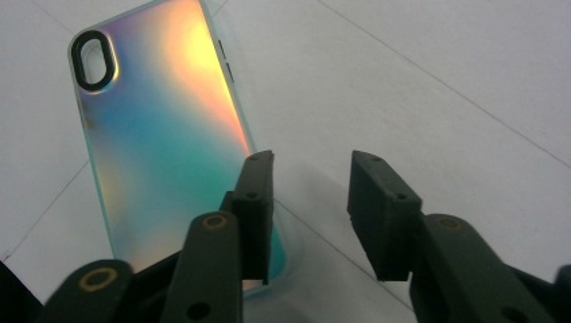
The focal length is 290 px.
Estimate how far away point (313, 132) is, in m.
0.141
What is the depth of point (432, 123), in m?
0.137
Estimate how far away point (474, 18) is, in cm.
14.2
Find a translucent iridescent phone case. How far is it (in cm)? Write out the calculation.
Position in the image: (169, 147)
Opposite edges: (88, 150), (239, 112)
Span in pixels = √((239 − 88)² + (150 − 112)²) = 156 px
True span ≈ 8.0 cm
Depth = focal length × true span ÷ span in pixels = 290 × 8.0 ÷ 156 = 14.9 cm
